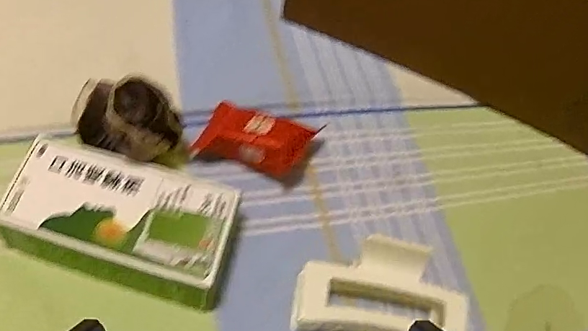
(1) Which side of the image should the dark scrunchie @ (129, 120) move toward to become horizontally centred?
Solution: right
(2) In the wrist camera image, does the red packet @ (255, 138) need to be moved right or left to be at the dark scrunchie @ (129, 120)?
Solution: left
(3) Is the width of the red packet @ (255, 138) under 6.4 centimeters? Reply YES or NO.
Solution: YES
(4) Tell me whether the dark scrunchie @ (129, 120) needs to go down or up in the image to reach the green-and-white carton @ (118, 221).
Solution: down
